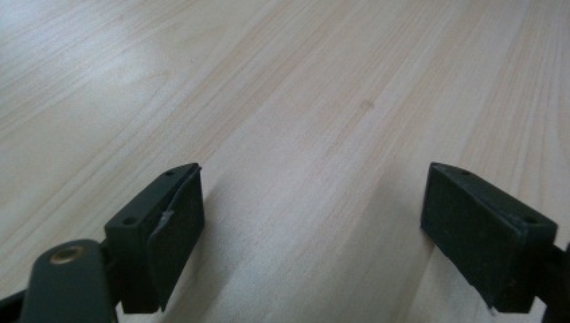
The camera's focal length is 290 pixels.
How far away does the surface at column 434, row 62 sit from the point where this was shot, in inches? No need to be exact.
That's 6 inches.
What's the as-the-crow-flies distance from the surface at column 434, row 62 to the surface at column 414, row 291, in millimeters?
Estimated: 110 millimeters.
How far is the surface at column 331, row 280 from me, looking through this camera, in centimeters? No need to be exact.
Somewhere near 10 centimeters.
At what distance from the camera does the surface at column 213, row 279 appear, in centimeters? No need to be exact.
It's 10 centimeters away.
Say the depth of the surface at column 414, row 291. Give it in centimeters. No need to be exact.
Maybe 9 centimeters.
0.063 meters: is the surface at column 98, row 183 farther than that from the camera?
Yes.
